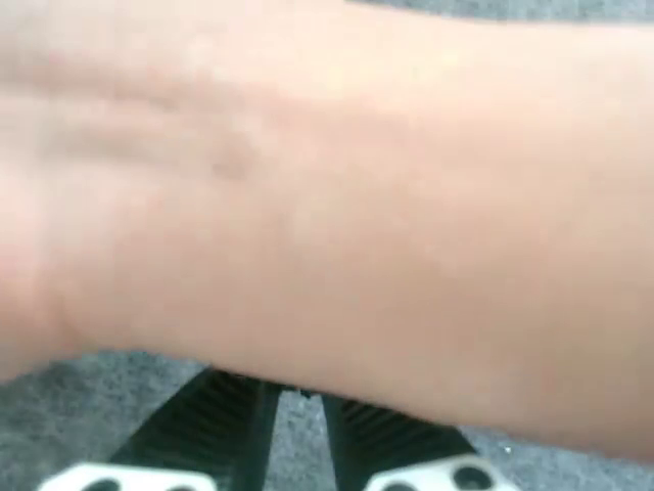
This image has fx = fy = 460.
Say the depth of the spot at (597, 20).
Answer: Approximately 20.8 centimetres.
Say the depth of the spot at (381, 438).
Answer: Approximately 8.1 centimetres.
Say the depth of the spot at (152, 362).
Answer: Approximately 13.9 centimetres.
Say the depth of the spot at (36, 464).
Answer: Approximately 12.7 centimetres.
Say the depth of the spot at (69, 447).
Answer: Approximately 13.0 centimetres.
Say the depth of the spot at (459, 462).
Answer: Approximately 7.3 centimetres.
